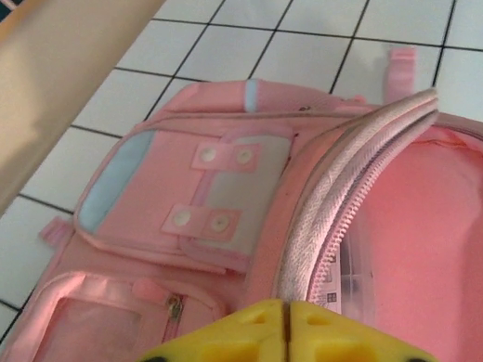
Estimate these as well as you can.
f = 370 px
Which one are the fingertips closer to: the bag near (424, 223) or the pink strap near (398, 87)?
The bag.
